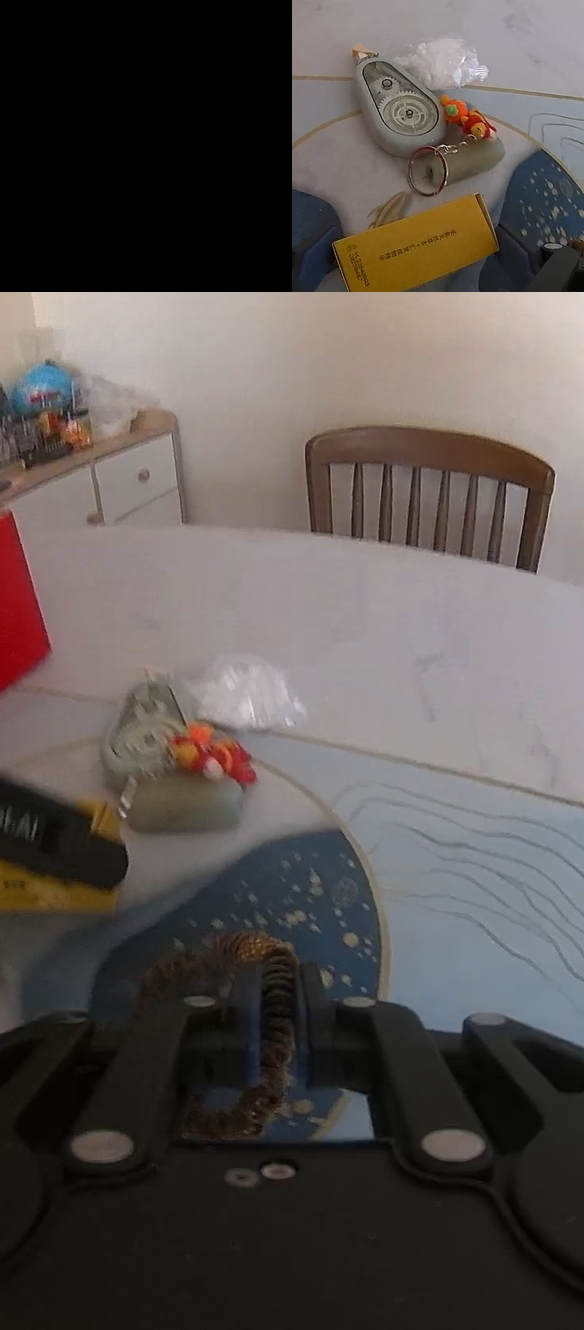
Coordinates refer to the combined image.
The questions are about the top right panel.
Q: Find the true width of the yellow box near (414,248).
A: roughly 2.9 cm
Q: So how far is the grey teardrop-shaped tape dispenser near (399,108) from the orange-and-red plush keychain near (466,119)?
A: roughly 4.4 cm
